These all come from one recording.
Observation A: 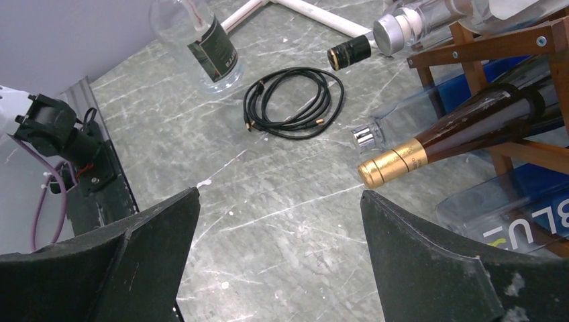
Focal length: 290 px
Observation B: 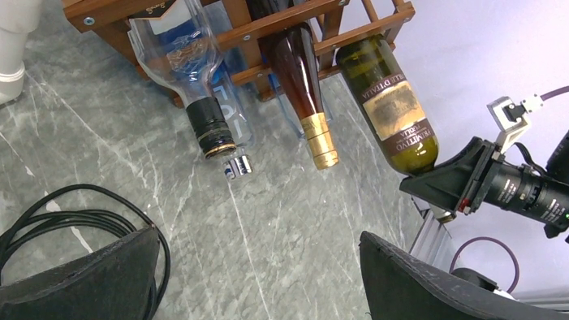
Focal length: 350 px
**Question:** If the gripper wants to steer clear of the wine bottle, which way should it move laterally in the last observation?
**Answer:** Left.

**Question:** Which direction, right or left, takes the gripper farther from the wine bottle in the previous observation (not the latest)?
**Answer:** Right.

